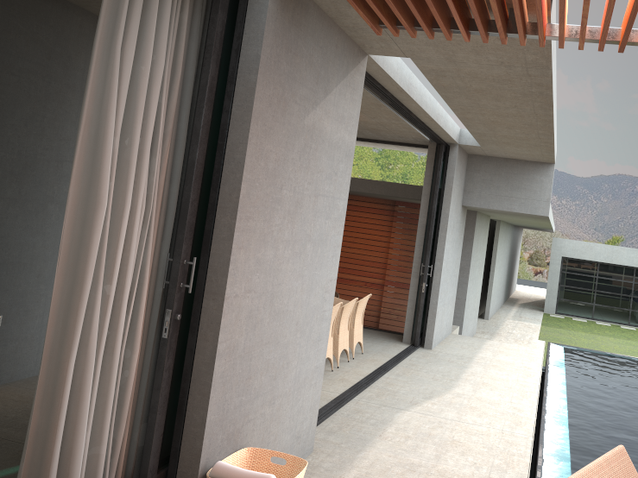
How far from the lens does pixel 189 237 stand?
13.6ft

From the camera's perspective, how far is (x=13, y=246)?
5.78 m

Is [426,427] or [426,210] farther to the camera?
[426,210]

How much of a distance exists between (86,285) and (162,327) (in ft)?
2.06

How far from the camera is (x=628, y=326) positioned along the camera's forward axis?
1072 inches

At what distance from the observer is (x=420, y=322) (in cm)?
1204

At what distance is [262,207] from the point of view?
4535 mm

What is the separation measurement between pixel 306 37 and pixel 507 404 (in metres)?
5.77

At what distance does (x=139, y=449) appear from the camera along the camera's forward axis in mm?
4332

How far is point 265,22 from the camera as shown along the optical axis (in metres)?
4.16

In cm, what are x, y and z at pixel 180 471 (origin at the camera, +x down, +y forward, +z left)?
(124, 428, 74)

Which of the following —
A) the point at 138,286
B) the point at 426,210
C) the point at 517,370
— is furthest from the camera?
the point at 426,210

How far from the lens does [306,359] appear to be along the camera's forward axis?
229 inches

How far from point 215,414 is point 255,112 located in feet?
5.51

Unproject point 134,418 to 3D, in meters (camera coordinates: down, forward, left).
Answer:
(0.95, 4.26, 0.99)

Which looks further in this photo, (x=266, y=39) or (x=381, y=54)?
(x=381, y=54)

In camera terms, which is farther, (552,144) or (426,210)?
(426,210)

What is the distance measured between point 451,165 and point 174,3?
8564 mm

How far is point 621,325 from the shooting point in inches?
1074

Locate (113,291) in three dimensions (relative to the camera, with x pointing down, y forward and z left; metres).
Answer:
(0.25, 3.83, 1.00)

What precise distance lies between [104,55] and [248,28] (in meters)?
0.92

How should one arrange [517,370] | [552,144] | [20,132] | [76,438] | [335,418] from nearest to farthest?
1. [76,438]
2. [20,132]
3. [335,418]
4. [552,144]
5. [517,370]

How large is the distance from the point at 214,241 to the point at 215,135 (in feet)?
1.96
